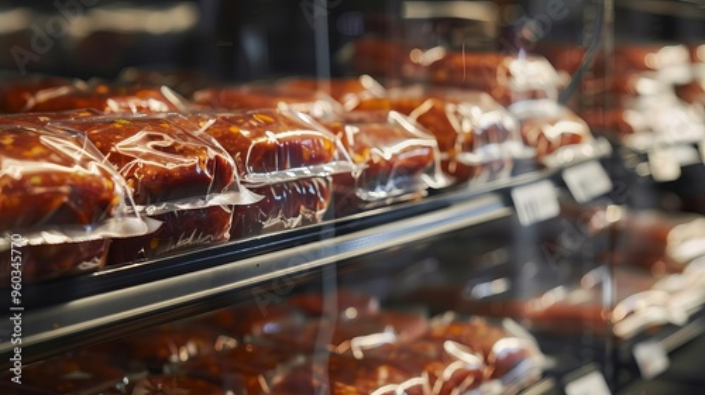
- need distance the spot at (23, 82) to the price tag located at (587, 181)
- 0.669 metres
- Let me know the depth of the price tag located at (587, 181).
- 1.537 metres
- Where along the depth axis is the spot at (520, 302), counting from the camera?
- 1.727 metres
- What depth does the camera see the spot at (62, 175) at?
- 0.921 metres
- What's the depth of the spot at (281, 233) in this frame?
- 1.083 metres
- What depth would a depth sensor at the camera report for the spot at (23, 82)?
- 1.175 metres
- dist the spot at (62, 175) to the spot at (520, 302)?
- 0.919 metres
